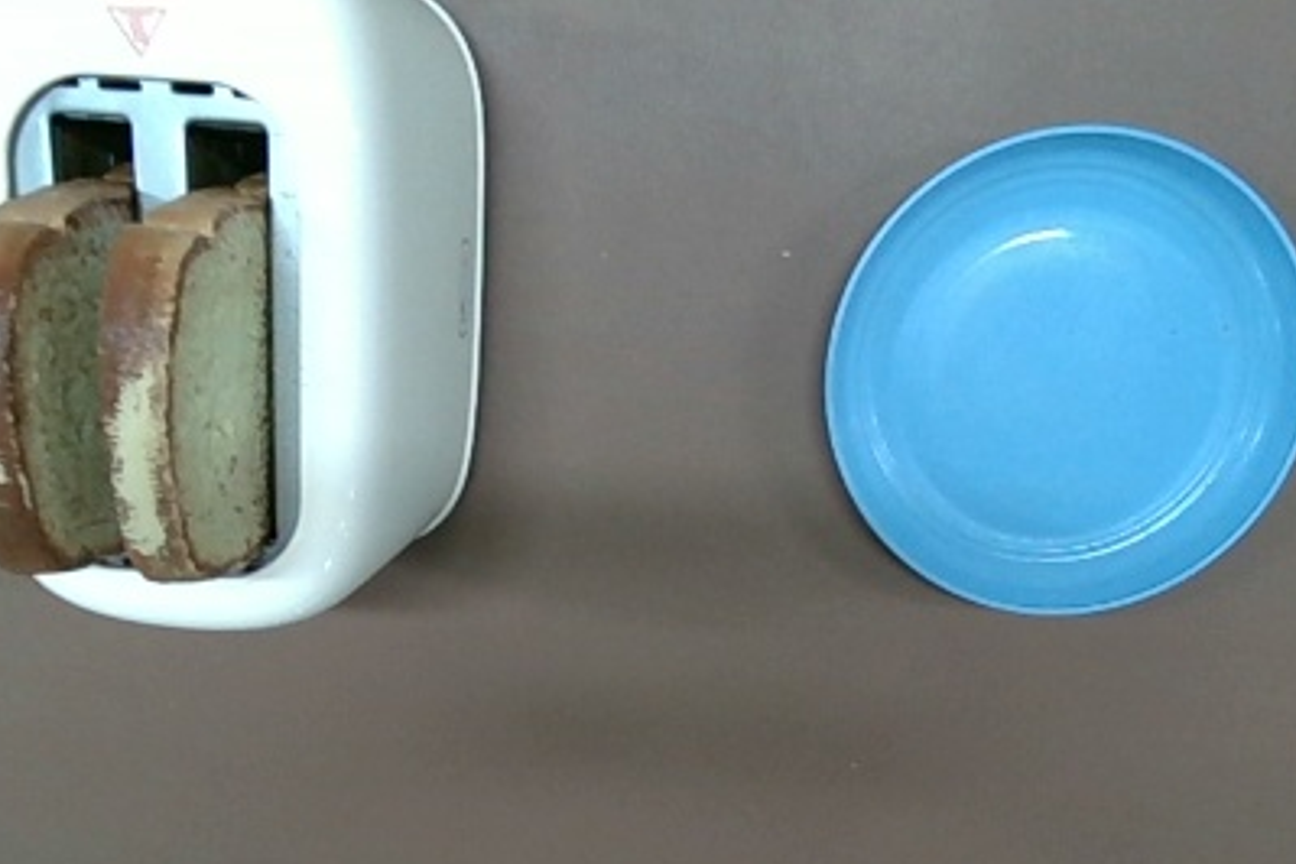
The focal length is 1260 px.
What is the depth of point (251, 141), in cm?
39.8
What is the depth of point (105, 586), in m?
0.41
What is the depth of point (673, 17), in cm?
50.3
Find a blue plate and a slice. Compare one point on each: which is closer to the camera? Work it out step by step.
Blue plate: at (1076, 332), depth ≈ 52.3 cm
Slice: at (24, 274), depth ≈ 32.4 cm
Compare the depths: 32.4 < 52.3
Closer: slice
